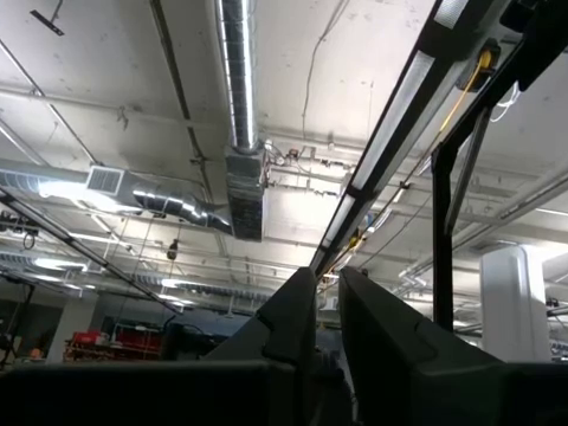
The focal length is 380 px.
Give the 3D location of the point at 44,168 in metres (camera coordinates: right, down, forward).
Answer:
(-2.358, -0.437, 3.803)

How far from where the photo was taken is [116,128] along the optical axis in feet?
11.073

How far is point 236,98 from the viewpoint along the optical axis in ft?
7.930

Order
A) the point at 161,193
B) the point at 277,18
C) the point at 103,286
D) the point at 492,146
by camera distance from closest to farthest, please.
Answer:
the point at 277,18
the point at 492,146
the point at 161,193
the point at 103,286

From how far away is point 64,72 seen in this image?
288.1 centimetres

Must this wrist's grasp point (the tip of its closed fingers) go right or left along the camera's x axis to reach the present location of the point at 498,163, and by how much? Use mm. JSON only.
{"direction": "right", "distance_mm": 1737}

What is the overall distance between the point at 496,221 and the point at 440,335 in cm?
402.3

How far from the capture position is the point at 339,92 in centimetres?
266.6

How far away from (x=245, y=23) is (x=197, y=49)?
710 millimetres

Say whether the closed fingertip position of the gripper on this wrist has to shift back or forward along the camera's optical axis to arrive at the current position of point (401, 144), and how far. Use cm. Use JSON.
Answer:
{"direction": "forward", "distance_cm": 178.2}

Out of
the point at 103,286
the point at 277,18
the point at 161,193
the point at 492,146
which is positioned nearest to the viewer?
the point at 277,18

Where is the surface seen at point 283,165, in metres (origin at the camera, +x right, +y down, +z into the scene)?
(-0.004, -0.431, 3.460)

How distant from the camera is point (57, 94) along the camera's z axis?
3.104m

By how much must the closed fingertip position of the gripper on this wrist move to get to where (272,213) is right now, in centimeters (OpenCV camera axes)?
(-13.7, -1.3, 419.9)

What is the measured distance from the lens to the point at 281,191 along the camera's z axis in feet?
12.610

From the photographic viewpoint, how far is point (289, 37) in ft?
7.692

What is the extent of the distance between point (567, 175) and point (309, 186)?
6.823 ft

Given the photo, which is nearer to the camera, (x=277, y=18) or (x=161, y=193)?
(x=277, y=18)

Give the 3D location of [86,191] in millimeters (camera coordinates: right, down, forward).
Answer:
(-1900, -211, 3729)

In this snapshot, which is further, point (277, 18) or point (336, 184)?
point (336, 184)

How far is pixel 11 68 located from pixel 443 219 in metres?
3.330

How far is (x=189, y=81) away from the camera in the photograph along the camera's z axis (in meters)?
2.777

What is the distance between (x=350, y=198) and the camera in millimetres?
2515

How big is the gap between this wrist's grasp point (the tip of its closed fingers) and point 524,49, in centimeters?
77.1

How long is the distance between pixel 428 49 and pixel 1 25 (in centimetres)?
277.2

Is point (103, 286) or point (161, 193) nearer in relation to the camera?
point (161, 193)

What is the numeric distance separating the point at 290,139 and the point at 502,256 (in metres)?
2.893
